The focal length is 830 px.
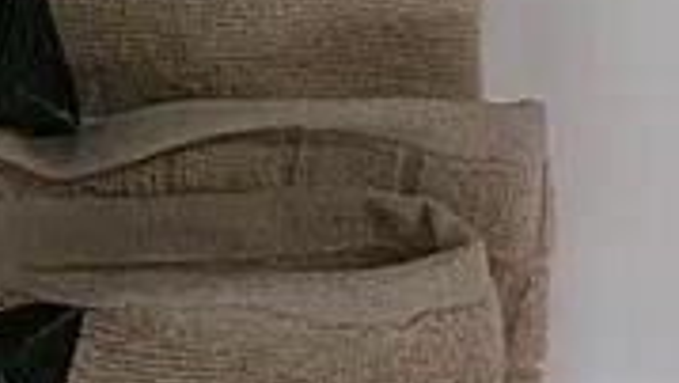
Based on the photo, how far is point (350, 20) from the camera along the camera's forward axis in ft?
0.71

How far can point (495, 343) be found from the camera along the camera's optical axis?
21.4cm

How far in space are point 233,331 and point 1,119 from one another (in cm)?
7.3

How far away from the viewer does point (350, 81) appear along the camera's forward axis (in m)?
0.23

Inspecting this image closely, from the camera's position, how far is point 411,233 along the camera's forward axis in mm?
211

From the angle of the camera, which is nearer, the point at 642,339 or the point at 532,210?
the point at 532,210

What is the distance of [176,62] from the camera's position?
212 millimetres

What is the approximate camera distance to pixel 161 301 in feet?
0.65

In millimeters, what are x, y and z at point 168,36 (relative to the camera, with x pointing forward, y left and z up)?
(208, 42, 39)

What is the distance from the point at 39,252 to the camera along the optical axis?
20.3 cm

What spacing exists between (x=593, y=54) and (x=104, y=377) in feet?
0.54

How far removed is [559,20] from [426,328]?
99 mm

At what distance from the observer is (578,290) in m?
0.26

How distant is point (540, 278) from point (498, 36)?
2.77 inches

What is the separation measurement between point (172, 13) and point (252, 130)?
0.114 feet

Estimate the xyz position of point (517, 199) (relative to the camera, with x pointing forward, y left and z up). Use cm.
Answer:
(21.6, -4.7, -0.2)

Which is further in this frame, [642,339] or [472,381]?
[642,339]

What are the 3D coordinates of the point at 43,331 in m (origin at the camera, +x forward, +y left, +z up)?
(0.175, 0.062, -0.030)

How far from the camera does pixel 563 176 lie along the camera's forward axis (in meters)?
0.25

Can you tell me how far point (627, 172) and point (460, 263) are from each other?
0.269 ft
